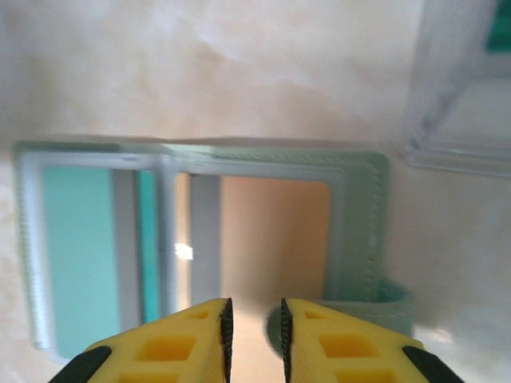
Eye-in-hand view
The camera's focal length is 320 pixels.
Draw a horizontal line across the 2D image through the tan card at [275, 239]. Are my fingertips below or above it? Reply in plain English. In the 2D image, the fingertips are below the tan card at [275, 239].
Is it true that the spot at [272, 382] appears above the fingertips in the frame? No.
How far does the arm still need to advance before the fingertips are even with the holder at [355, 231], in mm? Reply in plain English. In the pointing direction, the distance still to close between the jaws and the holder at [355, 231] is 18mm.
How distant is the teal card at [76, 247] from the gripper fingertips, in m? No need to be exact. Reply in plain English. Right now, the teal card at [76, 247] is 0.10m from the gripper tips.
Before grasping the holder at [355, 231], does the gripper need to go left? No.
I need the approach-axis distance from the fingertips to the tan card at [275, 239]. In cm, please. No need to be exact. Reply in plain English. The remaining forward travel before the fingers are even with the tan card at [275, 239] is 2cm.
